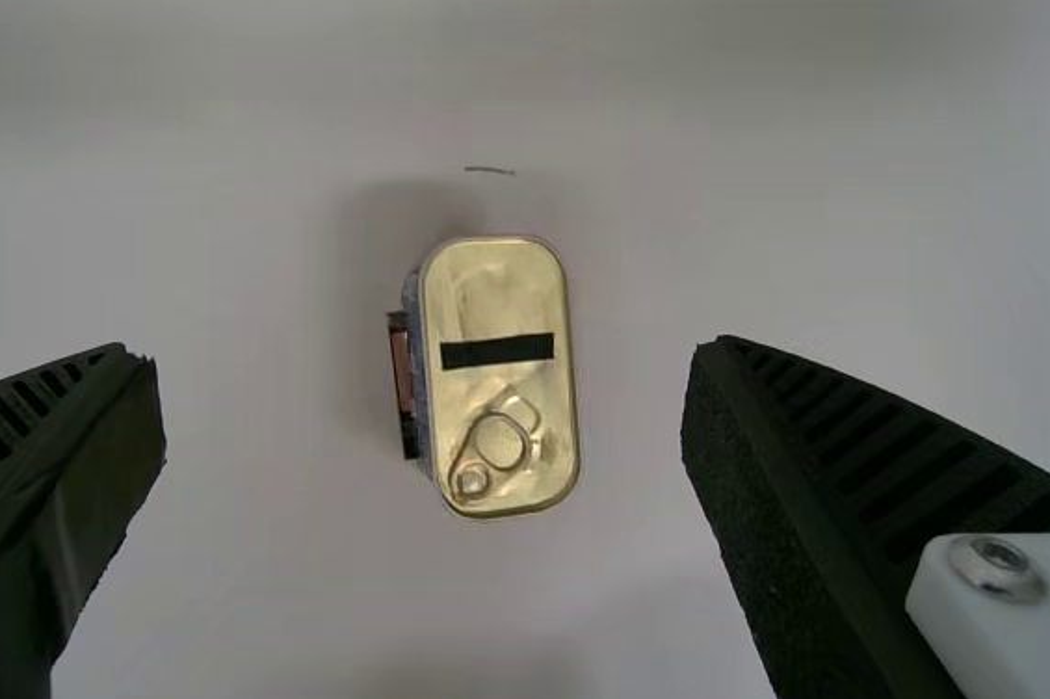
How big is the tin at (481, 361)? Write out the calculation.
Physical size: about 10.1 cm
Edges: (471, 236), (494, 518)
Apparent size = sqrt((494 - 471)^2 + (518 - 236)^2) = 283 px
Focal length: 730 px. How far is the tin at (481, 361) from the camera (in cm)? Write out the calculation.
Depth = focal length * physical size / apparent size = 730 * 10.1 / 283 = 26.1 cm
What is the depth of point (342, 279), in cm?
29.3
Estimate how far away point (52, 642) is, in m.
0.083
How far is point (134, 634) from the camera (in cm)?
26.6
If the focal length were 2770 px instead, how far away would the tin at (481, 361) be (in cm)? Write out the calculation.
Depth = focal length * physical size / apparent size = 2770 * 10.1 / 283 = 98.9 cm
